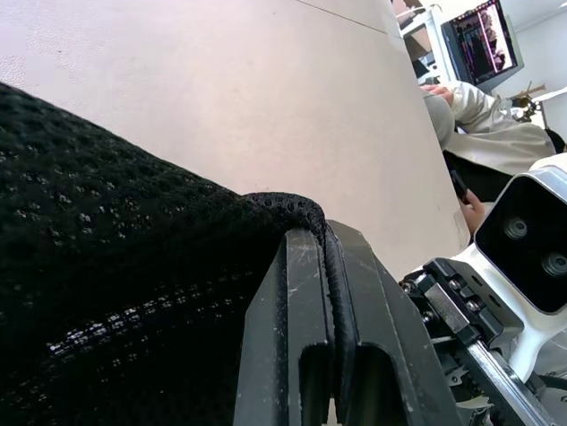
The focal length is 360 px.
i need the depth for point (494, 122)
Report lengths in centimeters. Approximately 101.2 cm.
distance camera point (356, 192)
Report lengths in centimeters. The depth is 32.3 cm.
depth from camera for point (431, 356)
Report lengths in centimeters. It's 5.5 cm away.
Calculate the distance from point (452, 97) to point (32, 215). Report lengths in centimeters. 103.7 cm
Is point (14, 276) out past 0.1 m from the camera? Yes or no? No
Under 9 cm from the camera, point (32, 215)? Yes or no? Yes
